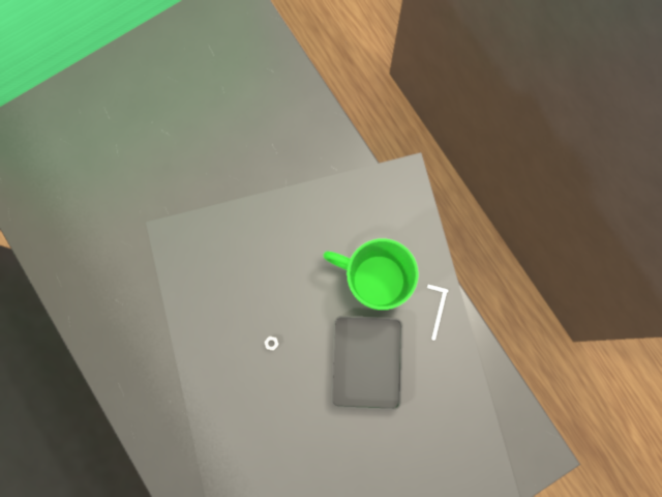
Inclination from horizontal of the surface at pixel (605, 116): 90°
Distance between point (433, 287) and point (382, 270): 74 millimeters
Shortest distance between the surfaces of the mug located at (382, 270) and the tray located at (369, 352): 11 millimeters
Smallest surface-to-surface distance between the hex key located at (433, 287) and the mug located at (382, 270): 30 millimeters
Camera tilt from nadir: 9°
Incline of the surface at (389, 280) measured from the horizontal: 0°
